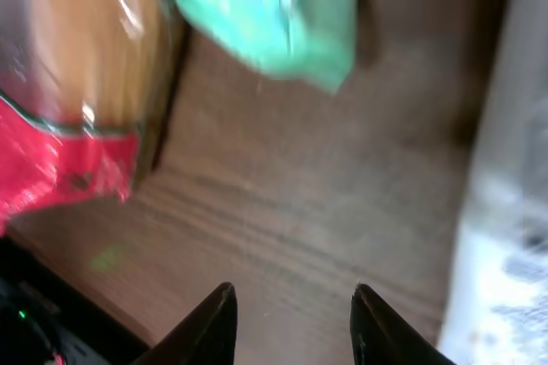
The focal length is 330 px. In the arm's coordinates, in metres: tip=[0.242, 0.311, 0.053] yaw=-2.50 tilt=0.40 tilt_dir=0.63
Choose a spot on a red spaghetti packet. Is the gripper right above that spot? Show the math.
Red spaghetti packet: pixel (48, 166)
Going straight down, the gripper lands at: (347, 206)
Offset right in the picture: about -0.114 m
Offset up in the picture: about 0.021 m
Picture right, in the arm's axes = (cos(yaw), sin(yaw)) = (cos(-2.50), sin(-2.50)) = (-0.801, -0.598)
Picture up, in the arm's axes = (-sin(yaw), cos(yaw)) = (0.598, -0.801)
Move = offset right * picture right + offset up * picture up = -0.114 * (-0.801, -0.598) + 0.021 * (0.598, -0.801) = (0.104, 0.051) m
Goal = tip + move = (0.242, 0.311) + (0.104, 0.051) = (0.346, 0.362) m
Distance to move = sqrt(0.104^2 + 0.051^2) = 0.116 m
Lined up (within 0.02 m)? 0.116 >= 0.02, so no
